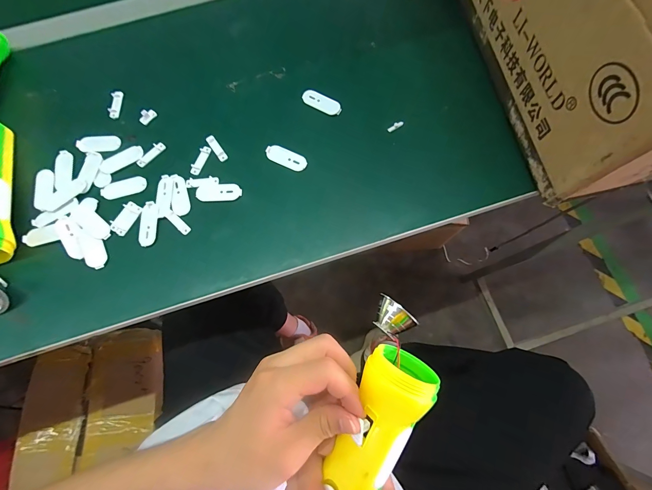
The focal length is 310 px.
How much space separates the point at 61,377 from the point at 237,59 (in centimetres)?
89.6

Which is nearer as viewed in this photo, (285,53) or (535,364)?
(285,53)

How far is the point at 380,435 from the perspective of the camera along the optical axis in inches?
8.11

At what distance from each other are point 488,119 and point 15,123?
57.7 cm

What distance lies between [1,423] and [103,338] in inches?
29.52

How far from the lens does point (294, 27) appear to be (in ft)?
1.33

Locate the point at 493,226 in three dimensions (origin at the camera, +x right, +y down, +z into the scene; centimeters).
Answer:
(60.9, -6.6, 111.2)

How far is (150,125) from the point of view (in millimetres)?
374

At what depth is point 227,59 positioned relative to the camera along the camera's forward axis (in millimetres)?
394

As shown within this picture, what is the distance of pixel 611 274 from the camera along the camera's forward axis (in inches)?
42.91

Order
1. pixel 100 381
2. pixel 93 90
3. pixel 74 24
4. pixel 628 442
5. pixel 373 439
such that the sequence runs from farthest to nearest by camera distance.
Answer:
1. pixel 628 442
2. pixel 100 381
3. pixel 74 24
4. pixel 93 90
5. pixel 373 439

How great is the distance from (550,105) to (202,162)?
1.211 ft

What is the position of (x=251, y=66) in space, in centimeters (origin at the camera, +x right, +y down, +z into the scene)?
(-9.6, -23.0, 39.2)

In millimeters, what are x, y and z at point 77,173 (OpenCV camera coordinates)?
(-290, -83, 357)

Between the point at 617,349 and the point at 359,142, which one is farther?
the point at 617,349

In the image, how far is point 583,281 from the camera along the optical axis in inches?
42.02

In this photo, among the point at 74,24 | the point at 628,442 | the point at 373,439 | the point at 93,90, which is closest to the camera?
the point at 373,439

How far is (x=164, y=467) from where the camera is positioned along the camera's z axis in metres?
0.22

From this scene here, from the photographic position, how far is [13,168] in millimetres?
353

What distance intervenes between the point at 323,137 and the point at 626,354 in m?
1.27

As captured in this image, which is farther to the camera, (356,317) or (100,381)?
(356,317)

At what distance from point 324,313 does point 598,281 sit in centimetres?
95.9

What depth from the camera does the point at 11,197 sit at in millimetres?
339
